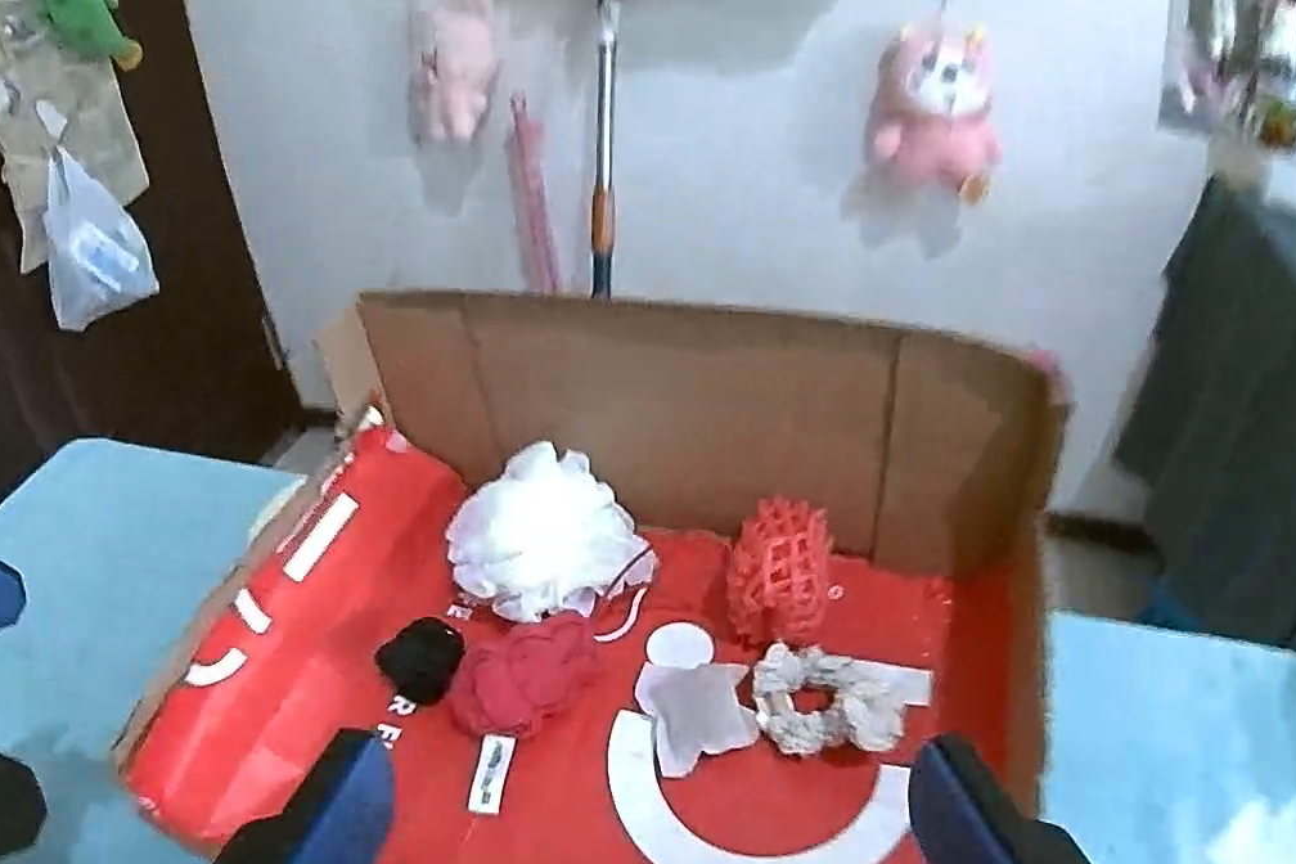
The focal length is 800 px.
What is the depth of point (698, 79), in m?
1.06
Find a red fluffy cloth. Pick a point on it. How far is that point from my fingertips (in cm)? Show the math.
Where the fingertips would meet: at (653, 751), depth ≈ 12.9 cm
Red fluffy cloth: at (778, 574), depth ≈ 34.0 cm
Ahead = object depth - fingertip depth = 34.0 - 12.9 = 21.1 cm
Right of the fingertips ≈ 5.6 cm
Down from the fingertips ≈ -1.9 cm
Straight-line distance = sqrt(ahead^2 + right^2 + down^2) = sqrt(21.1^2 + 5.6^2 + (-1.9)^2) = 21.9 cm
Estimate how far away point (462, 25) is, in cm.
103.4
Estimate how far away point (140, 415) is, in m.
1.37
